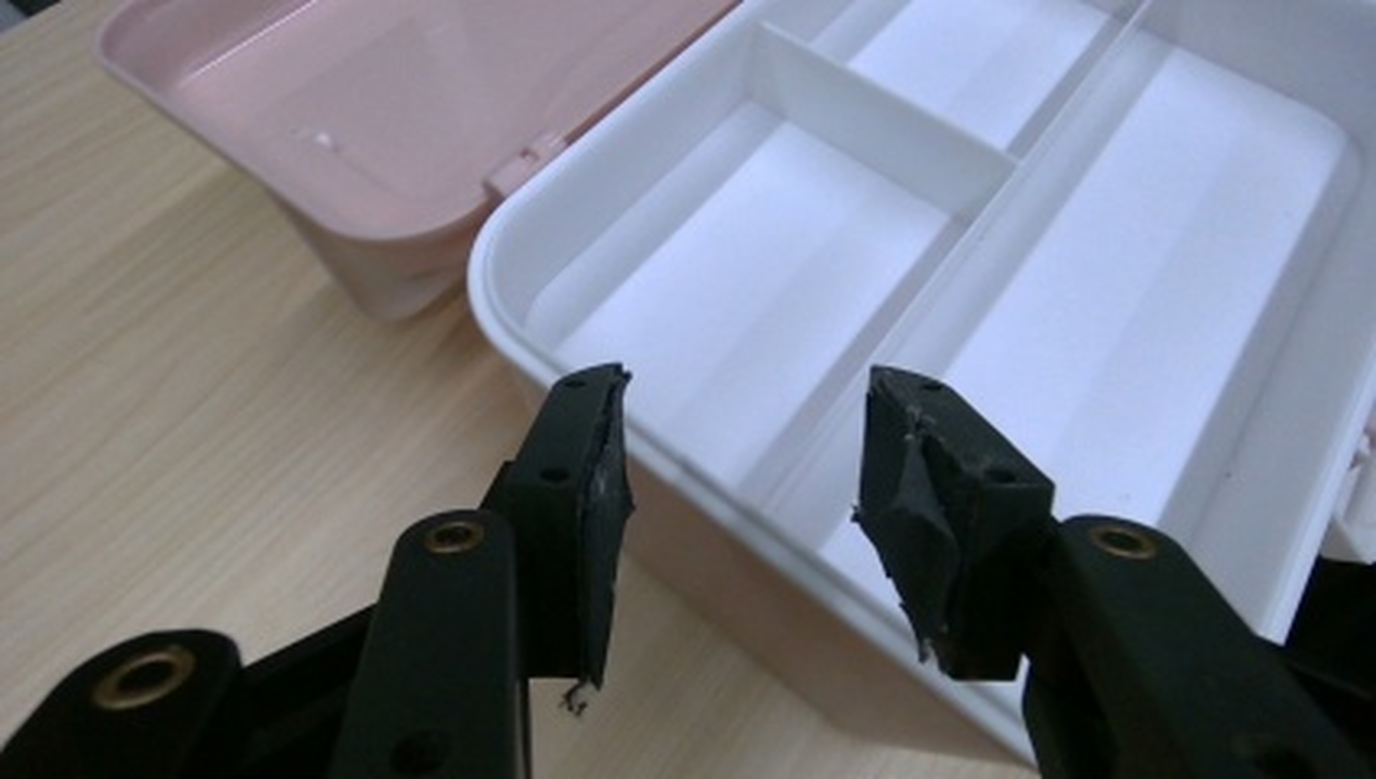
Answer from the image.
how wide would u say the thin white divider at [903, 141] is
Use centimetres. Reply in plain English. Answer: Side to side, the width of the thin white divider at [903, 141] is about 1.9cm.
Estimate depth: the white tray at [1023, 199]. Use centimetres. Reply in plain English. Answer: From the viewpoint of this photo, the white tray at [1023, 199] is 18.9cm away.
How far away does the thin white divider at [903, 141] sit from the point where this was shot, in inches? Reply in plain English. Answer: Looking through the camera, the thin white divider at [903, 141] is about 7.1in away.
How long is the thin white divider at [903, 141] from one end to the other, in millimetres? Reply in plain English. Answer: Measured end to end, the thin white divider at [903, 141] is approximately 70mm.
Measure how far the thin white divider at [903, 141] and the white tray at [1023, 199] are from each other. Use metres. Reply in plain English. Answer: The vector from the thin white divider at [903, 141] to the white tray at [1023, 199] has a length of 0.039m.
